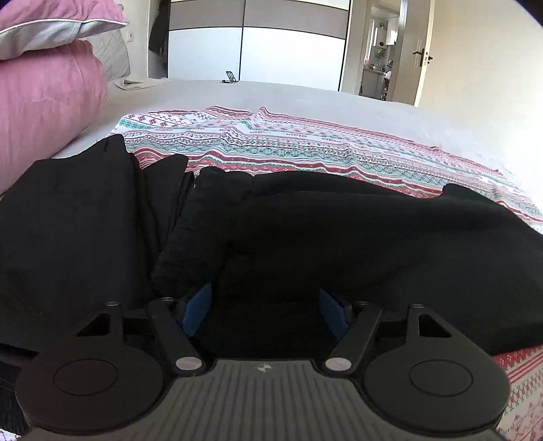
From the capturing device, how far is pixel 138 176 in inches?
9.96

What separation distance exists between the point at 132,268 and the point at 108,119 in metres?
0.666

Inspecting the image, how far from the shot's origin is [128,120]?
0.513 m

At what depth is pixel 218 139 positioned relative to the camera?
436 millimetres

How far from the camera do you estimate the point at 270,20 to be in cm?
148.8

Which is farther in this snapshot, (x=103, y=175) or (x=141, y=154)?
(x=141, y=154)

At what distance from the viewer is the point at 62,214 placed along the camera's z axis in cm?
18.9

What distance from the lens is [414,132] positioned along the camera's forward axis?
0.723 metres

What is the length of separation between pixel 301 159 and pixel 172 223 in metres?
0.258

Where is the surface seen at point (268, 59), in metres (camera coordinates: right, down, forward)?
(0.034, -1.418, 1.720)

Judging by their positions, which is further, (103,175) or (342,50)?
(342,50)

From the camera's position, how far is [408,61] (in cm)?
166.7

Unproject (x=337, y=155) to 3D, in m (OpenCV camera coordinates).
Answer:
(0.130, -0.141, 0.429)

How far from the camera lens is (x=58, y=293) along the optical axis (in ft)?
0.438

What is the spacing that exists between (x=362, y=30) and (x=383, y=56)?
2.602 ft

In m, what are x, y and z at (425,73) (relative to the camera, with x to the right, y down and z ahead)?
(1.301, -1.304, 1.445)

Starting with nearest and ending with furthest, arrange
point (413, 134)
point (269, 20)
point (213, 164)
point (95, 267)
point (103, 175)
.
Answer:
1. point (95, 267)
2. point (103, 175)
3. point (213, 164)
4. point (413, 134)
5. point (269, 20)

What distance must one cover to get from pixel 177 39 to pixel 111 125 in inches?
69.11

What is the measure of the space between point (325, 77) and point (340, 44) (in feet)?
1.068

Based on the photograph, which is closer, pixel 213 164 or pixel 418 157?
pixel 213 164

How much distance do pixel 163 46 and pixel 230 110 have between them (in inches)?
72.82

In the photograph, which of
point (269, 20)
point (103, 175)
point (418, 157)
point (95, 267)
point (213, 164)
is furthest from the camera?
point (269, 20)

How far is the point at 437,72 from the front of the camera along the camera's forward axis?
1397 millimetres
